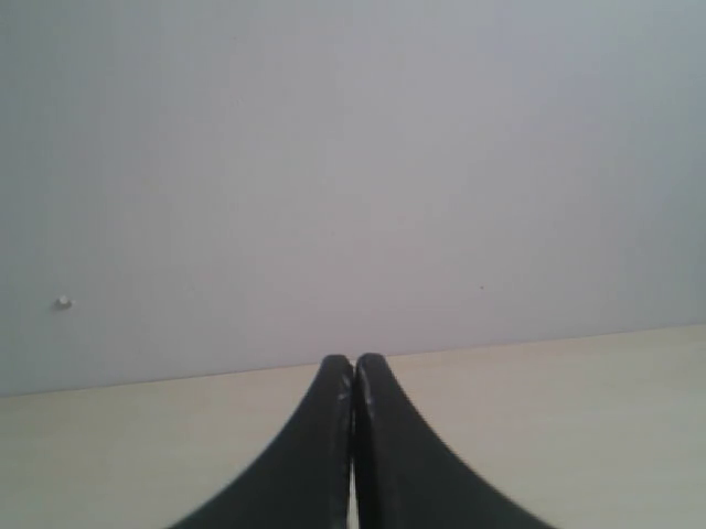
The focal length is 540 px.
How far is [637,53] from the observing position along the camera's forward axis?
573 mm

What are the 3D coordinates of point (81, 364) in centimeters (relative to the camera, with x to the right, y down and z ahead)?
(-35.8, 16.0, 72.6)

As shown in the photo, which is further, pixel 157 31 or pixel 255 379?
pixel 255 379

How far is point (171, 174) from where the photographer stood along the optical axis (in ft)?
2.126

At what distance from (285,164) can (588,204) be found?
351 mm

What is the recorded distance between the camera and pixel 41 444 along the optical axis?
605 mm

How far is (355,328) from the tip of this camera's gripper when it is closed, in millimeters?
567

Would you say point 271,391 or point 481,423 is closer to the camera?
point 481,423

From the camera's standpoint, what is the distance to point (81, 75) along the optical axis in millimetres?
617

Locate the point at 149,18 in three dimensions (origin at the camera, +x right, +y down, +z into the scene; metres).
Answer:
(-0.218, -0.243, 0.592)

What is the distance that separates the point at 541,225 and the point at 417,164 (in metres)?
0.161

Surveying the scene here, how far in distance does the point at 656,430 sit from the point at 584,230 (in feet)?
0.755

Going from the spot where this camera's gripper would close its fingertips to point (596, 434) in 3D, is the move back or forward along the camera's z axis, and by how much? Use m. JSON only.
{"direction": "forward", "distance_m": 0.379}

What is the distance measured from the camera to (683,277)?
63.9 centimetres

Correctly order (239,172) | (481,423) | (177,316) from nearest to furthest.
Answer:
(481,423), (239,172), (177,316)

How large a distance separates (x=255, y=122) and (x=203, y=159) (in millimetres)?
77

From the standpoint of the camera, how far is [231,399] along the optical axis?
0.641 m

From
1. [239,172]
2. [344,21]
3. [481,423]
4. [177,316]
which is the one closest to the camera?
[481,423]

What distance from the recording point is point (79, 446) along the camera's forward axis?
58.9 cm

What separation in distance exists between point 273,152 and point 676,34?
44.4 cm

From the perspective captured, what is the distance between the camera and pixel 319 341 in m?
0.690

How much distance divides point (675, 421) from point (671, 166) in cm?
27.4

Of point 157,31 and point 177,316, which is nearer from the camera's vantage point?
point 157,31

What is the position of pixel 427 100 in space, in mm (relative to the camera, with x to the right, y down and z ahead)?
(84, -157, 599)

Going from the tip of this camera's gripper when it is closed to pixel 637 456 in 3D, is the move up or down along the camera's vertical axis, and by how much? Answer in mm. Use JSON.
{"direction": "down", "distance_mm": 149}

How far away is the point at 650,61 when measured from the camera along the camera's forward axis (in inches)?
22.62

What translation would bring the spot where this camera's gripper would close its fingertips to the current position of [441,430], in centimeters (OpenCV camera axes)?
(8.8, 14.9, 40.9)
